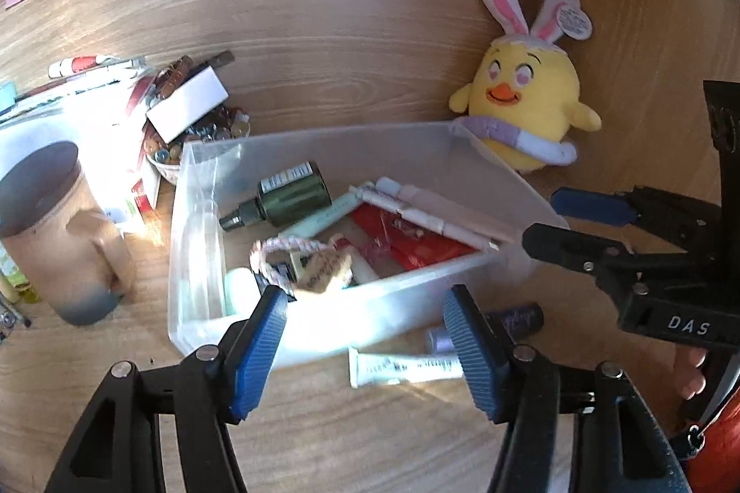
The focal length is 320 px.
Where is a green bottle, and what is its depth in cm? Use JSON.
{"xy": [294, 193], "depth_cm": 23.7}
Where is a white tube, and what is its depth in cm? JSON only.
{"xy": [368, 369], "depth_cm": 17.7}
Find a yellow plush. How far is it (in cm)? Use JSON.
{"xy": [521, 103], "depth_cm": 31.3}
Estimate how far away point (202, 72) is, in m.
0.224
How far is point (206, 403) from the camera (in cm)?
5.4
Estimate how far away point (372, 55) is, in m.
0.346
